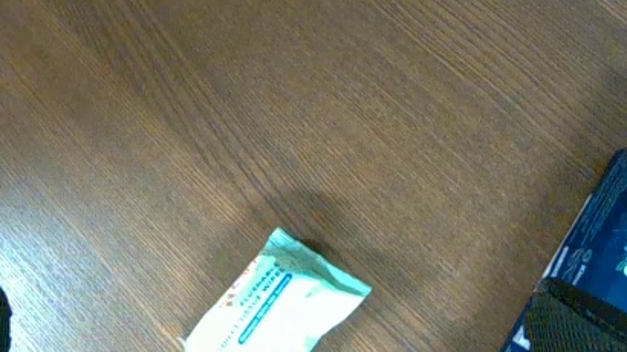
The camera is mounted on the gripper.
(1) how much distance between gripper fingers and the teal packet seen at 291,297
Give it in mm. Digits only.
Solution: 203
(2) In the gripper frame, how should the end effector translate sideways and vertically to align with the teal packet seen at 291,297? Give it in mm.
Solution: right 3, down 141
